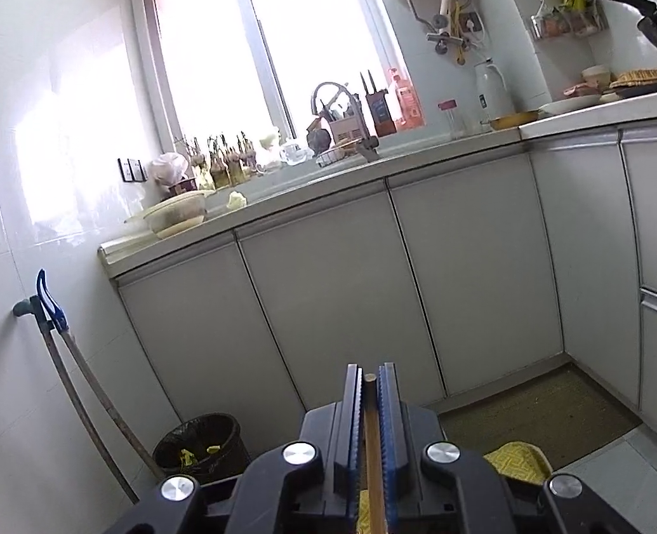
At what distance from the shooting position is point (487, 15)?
1.251 metres

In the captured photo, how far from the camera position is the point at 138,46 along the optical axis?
1503mm

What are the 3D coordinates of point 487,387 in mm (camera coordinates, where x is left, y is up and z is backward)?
(-474, -363, -1067)

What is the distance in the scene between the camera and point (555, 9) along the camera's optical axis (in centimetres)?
94.0

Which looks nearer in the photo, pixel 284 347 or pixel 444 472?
pixel 444 472

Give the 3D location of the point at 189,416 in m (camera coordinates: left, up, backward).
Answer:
(0.437, -0.451, -1.088)

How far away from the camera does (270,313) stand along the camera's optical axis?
101.8 cm

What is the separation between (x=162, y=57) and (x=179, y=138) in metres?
0.439

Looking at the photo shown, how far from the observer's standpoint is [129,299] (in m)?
1.018

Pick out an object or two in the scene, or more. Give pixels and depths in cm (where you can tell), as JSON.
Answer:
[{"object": "wooden chopstick", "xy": [375, 507]}, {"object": "green mat", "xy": [538, 420], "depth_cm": 91.9}]

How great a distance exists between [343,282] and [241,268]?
26.7 centimetres

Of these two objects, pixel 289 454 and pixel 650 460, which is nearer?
pixel 289 454

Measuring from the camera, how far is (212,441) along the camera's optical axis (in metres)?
0.995

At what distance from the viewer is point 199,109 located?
1.597m

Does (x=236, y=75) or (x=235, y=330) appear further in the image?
(x=236, y=75)

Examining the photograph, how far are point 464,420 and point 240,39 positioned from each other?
1.767 meters

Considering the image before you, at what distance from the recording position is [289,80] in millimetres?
1558

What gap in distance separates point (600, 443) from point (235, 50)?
77.68 inches
